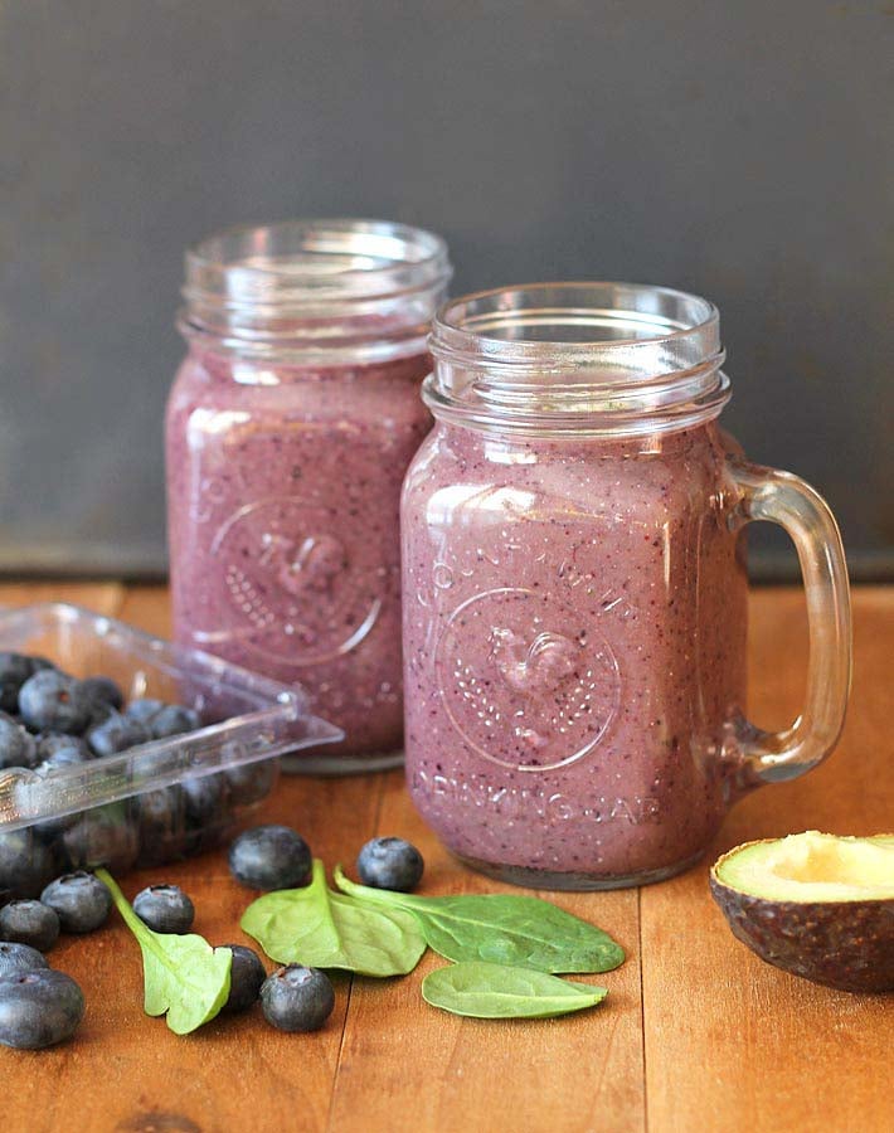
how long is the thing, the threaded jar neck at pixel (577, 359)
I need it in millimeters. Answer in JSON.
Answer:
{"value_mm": 65}
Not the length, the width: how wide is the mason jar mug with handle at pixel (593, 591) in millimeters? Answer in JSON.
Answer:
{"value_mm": 99}
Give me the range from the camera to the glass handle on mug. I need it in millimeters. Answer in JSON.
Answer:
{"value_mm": 601}
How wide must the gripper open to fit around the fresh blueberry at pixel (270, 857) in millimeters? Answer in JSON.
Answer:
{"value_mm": 19}
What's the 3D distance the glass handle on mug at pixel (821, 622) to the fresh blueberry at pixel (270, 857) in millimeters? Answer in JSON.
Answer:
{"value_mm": 139}
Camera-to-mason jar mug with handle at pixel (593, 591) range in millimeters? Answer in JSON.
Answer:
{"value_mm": 579}
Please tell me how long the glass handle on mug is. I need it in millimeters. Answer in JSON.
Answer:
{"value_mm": 68}
